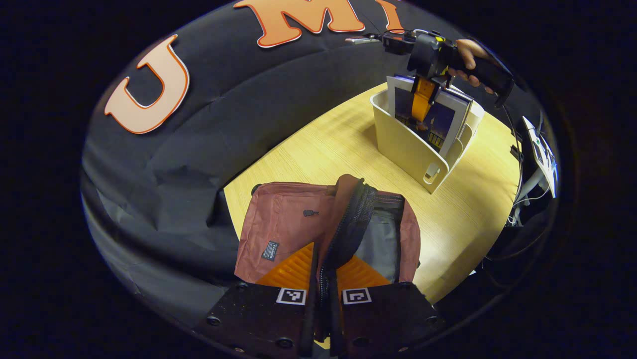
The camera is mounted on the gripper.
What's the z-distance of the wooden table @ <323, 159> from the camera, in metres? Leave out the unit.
0.513
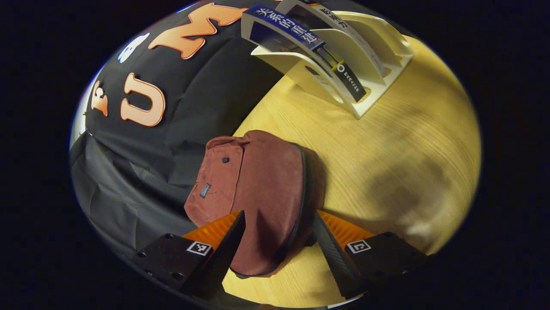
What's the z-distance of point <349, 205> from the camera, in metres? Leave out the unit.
0.152
